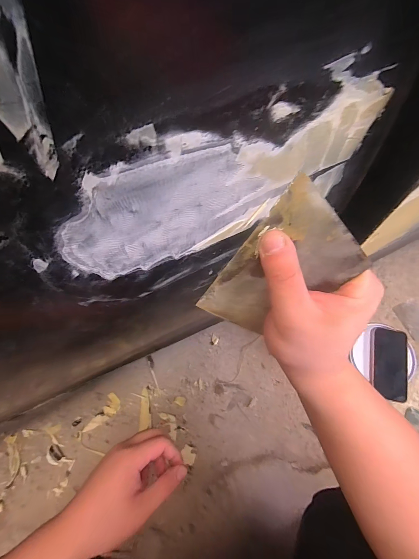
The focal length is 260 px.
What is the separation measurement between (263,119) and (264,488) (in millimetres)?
841

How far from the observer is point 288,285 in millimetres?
163

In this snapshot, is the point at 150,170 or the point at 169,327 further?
the point at 169,327

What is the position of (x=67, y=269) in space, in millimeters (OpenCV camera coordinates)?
(-68, -5, 126)

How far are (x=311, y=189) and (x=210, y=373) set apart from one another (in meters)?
0.704

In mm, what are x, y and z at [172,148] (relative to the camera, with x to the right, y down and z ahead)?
(-14, -48, 97)

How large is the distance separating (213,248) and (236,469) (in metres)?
0.741

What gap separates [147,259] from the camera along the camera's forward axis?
14.5cm

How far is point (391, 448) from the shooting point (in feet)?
0.671

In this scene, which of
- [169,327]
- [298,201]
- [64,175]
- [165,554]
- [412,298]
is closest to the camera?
[64,175]

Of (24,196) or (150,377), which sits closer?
(24,196)

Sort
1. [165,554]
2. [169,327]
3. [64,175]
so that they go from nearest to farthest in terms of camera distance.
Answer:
1. [64,175]
2. [169,327]
3. [165,554]

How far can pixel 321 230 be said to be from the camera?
157 millimetres

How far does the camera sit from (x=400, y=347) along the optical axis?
608mm

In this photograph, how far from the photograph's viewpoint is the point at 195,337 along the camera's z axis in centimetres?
80.3

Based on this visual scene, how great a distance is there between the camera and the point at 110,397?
0.741 metres

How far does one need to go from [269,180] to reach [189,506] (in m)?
0.818

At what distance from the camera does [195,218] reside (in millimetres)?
134

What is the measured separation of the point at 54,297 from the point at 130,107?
0.354 ft

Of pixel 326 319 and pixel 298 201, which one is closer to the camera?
pixel 298 201

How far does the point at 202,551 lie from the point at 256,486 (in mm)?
186

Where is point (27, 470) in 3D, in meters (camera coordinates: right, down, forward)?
(-0.487, 0.510, 0.701)

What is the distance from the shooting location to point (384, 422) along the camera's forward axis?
20.8cm
